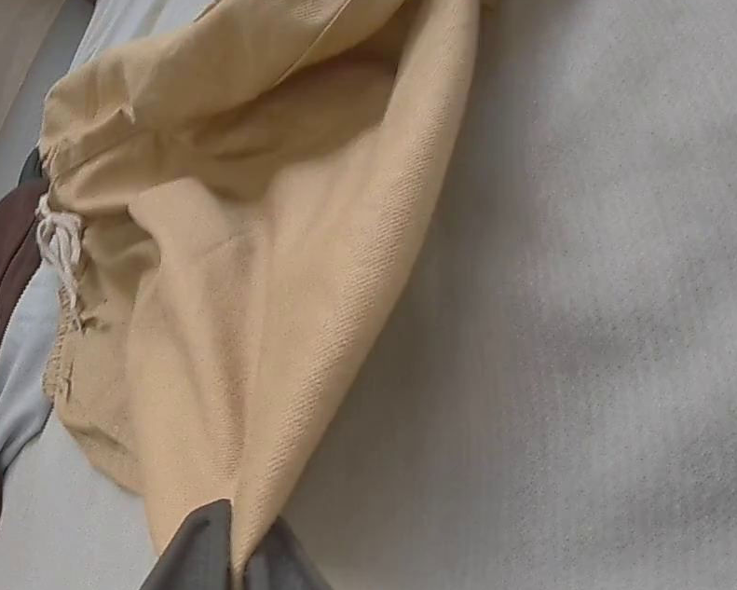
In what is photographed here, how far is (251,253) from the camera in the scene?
182 millimetres

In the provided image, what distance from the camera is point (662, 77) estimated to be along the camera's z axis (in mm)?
122

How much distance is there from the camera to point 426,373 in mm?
148

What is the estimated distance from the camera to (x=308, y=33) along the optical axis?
151 millimetres

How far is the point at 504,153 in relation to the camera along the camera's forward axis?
0.497 feet

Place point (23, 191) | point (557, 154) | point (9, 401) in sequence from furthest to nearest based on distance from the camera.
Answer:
point (23, 191)
point (9, 401)
point (557, 154)

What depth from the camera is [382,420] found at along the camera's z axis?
0.152 meters

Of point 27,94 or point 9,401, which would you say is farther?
point 27,94

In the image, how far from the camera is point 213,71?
171mm

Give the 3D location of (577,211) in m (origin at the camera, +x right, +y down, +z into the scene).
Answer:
(0.058, -0.022, 0.132)

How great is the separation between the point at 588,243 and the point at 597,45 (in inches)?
2.50

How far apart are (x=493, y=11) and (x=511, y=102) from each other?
44mm

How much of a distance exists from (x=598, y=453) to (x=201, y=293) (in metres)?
0.135

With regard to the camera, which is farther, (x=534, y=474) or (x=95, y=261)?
(x=95, y=261)

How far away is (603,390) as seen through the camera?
11.6cm

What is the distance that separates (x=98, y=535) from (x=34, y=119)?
100.6 centimetres

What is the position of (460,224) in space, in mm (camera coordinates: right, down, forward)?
(30, -22, 156)

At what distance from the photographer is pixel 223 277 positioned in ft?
0.576

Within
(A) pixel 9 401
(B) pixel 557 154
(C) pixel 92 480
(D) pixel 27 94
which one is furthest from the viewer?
(D) pixel 27 94

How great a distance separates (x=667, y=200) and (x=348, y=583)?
0.137m

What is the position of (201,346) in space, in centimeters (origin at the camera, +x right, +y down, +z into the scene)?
(-5.6, 1.8, 15.9)

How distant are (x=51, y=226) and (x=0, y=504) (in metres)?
0.279

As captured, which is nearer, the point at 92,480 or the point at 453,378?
the point at 453,378
